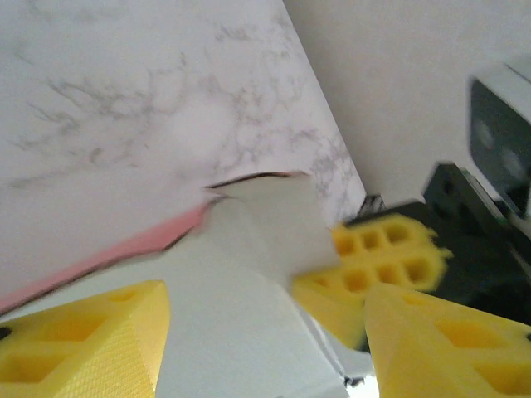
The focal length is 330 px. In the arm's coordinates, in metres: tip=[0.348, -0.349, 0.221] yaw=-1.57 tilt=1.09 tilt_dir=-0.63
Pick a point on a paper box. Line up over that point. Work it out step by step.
Paper box: at (227, 257)
Where the gripper would land: (51, 291)
Gap right in the picture: about 0.014 m
Gap up in the picture: about 0.015 m
Picture right, in the arm's axes = (cos(yaw), sin(yaw)) = (cos(-1.57), sin(-1.57)) = (0.001, -1.000)
Picture up, in the arm's axes = (-sin(yaw), cos(yaw)) = (1.000, 0.001)
Move = gap right * picture right + gap up * picture up = 0.014 * (0.001, -1.000) + 0.015 * (1.000, 0.001) = (0.015, -0.014) m
Target = tip + move = (0.348, -0.349) + (0.015, -0.014) = (0.363, -0.363) m
Length of the move = sqrt(0.015^2 + (-0.014)^2) = 0.021 m
Lined up before moving (within 0.02 m)? 0.021 >= 0.02, so no
